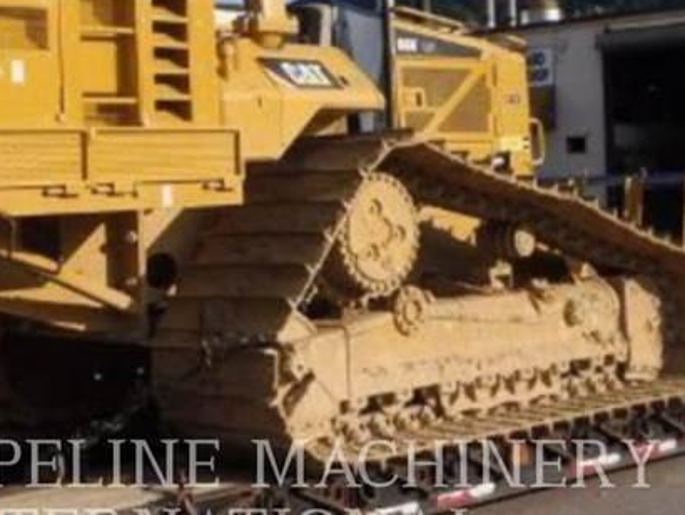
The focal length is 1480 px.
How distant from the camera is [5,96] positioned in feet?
20.2

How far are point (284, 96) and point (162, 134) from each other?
993mm

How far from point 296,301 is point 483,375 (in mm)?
1756

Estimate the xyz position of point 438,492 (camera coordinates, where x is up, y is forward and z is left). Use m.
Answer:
(-1.16, 7.53, -0.47)

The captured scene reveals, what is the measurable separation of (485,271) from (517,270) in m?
0.46

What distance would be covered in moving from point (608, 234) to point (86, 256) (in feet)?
12.7

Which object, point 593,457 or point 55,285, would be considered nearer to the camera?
point 55,285

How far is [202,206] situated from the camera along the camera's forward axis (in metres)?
7.06

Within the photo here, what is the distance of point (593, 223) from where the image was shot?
931 cm

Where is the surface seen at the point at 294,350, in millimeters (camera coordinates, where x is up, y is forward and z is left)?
(-438, 7073, 229)

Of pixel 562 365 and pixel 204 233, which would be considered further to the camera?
pixel 562 365

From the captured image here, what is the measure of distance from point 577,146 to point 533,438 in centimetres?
2952

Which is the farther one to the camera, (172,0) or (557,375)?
(557,375)

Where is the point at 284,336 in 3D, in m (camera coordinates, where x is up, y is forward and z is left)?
(-0.37, 7.05, 0.27)

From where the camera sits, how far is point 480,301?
8.43 m

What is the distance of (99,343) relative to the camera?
26.7 feet

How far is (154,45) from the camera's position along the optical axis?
22.2 ft

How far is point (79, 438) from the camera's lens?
24.1 feet

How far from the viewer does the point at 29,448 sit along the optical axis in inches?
308

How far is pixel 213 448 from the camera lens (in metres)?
7.50

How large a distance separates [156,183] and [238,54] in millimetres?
1085
